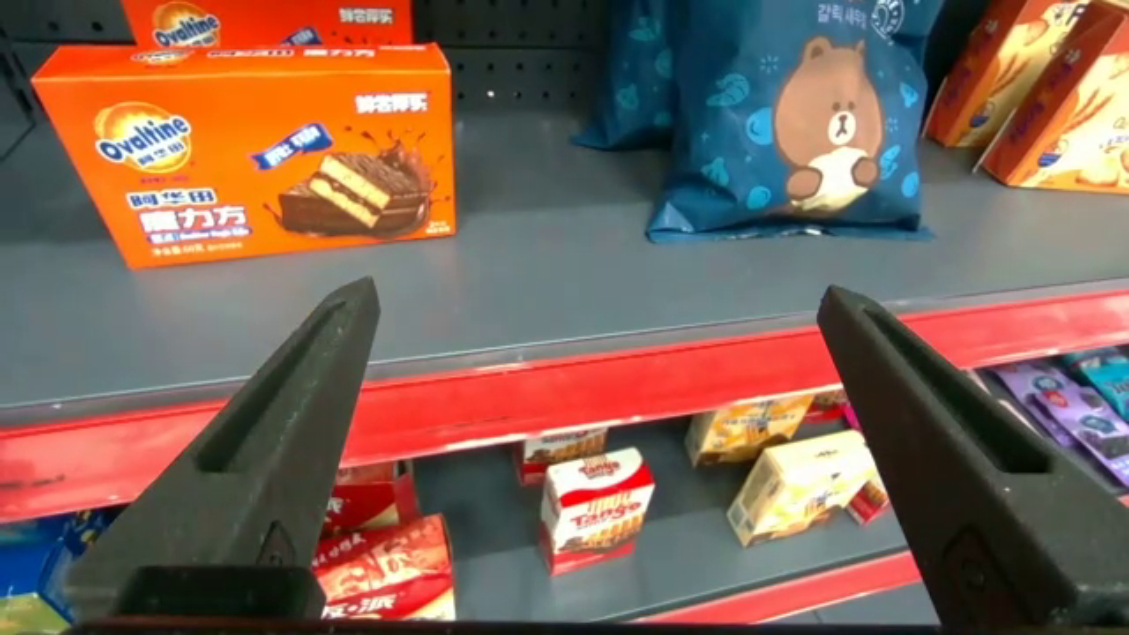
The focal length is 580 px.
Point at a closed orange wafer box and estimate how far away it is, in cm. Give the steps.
Pixel: (246, 150)
Endpoints: (243, 49), (244, 255)
Span in the image = sqrt((244 - 243)^2 + (255 - 49)^2) = 206 px
Physical span ≈ 11.1 cm
Distance from the camera = focal length * physical span / span in the image = 580 * 11.1 / 206 = 31.3 cm
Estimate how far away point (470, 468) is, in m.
0.700
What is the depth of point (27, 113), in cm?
41.3
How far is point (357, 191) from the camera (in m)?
0.333
